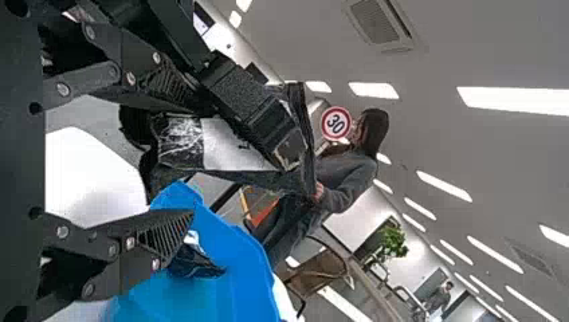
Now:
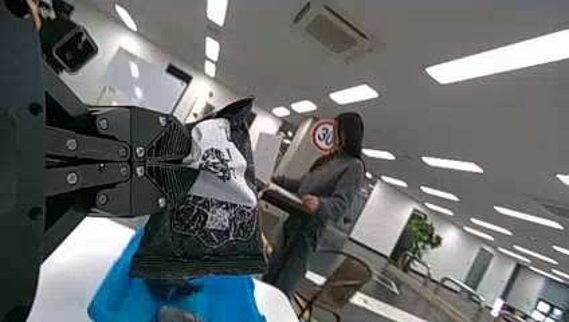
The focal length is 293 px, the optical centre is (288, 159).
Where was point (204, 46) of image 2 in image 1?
out of view
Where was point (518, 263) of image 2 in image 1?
[467, 291]
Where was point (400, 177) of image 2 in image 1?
[388, 183]
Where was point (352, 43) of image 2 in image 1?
[393, 37]
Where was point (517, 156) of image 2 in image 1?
[509, 197]
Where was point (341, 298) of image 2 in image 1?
[310, 286]
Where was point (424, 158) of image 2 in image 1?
[419, 173]
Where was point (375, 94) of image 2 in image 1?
[396, 96]
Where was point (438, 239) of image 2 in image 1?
[404, 250]
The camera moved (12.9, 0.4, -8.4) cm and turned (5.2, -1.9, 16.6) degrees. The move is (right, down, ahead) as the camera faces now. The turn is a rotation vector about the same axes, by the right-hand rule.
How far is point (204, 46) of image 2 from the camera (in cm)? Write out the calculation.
Match in image 1: out of view, so can't triangulate
Estimated depth ≈ 551.1 cm
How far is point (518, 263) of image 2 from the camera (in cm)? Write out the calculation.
Match in image 1: (467, 291)
Lens distortion: small
Corrected for the turn = (467, 291) rotated by (-5.2, 1.9, -16.6) degrees = (524, 265)
Parallax in x = 524 - 518 = 6 px, too small to triangulate
Estimated depth ≈ 637.8 cm
